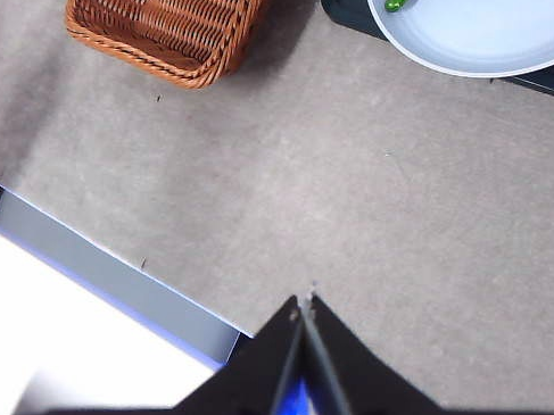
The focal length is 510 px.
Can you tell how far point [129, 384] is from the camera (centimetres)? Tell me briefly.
The camera depth at point [129, 384] is 46.0 cm.
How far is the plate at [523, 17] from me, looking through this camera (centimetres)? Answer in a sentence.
The z-distance from the camera to the plate at [523, 17] is 36.4 cm.
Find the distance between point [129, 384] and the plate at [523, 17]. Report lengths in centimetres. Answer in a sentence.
The segment joining point [129, 384] and the plate at [523, 17] has a length of 43.6 cm.
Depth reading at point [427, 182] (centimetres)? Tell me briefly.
The camera depth at point [427, 182] is 37.7 cm.
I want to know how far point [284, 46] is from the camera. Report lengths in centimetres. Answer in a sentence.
From where the picture was taken, point [284, 46] is about 45.1 cm away.
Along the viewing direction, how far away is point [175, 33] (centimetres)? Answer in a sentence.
In this image, the depth of point [175, 33] is roughly 49.5 cm.
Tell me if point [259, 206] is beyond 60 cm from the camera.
no
